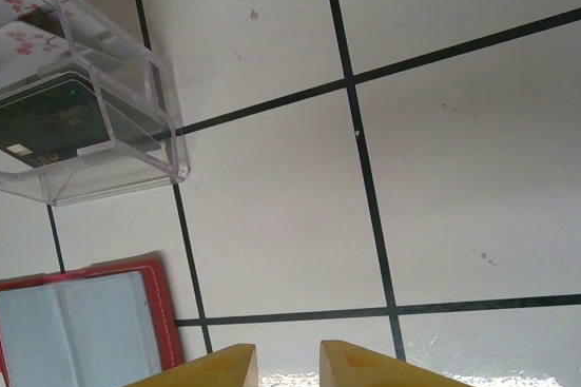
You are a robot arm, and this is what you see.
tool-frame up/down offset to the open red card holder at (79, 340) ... Down 0.11 m
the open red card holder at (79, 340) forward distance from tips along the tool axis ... 0.12 m
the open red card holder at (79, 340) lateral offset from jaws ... Left 0.12 m
